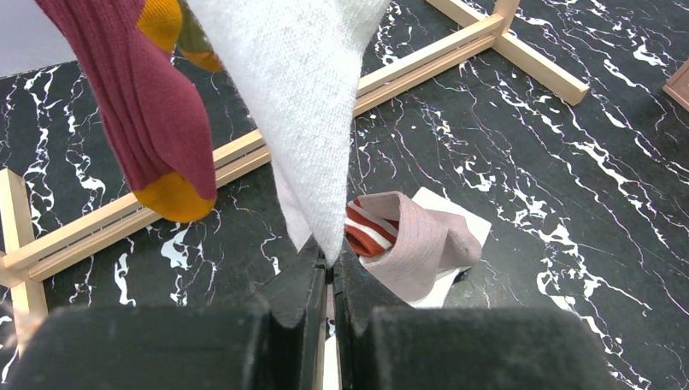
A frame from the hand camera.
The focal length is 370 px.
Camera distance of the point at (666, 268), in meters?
Approximately 0.333 m.
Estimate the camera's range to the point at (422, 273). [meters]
Approximately 0.283 m.
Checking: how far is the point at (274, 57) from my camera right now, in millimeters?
Approximately 97 mm.
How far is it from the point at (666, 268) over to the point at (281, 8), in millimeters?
Approximately 403 mm.
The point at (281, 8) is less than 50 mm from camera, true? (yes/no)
No.
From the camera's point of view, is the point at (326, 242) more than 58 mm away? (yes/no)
Yes.
